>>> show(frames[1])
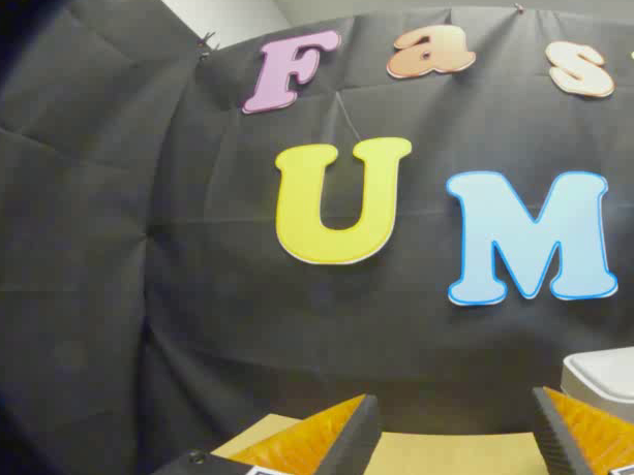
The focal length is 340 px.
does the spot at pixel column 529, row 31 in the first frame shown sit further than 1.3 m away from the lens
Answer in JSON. {"value": false}
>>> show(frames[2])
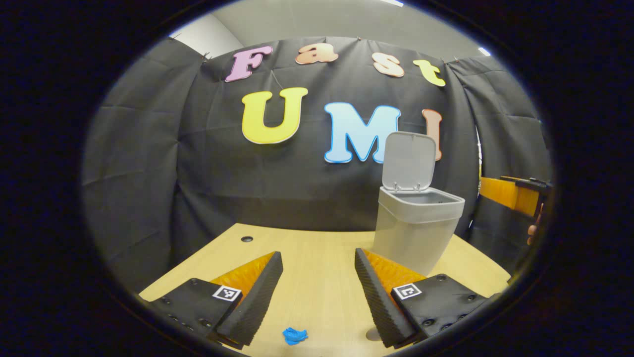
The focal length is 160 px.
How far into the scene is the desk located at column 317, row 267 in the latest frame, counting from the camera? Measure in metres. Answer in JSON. {"value_m": 0.460}
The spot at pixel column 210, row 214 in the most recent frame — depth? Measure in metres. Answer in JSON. {"value_m": 0.799}
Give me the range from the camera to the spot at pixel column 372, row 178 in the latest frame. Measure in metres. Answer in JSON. {"value_m": 0.713}
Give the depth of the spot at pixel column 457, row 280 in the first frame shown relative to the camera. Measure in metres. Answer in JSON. {"value_m": 0.645}
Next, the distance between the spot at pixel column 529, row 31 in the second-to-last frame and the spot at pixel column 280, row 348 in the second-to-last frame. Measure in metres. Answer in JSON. {"value_m": 1.173}
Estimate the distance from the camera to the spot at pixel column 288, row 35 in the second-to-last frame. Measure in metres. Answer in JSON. {"value_m": 0.901}
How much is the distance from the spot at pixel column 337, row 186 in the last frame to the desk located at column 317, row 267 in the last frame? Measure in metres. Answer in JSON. {"value_m": 0.417}
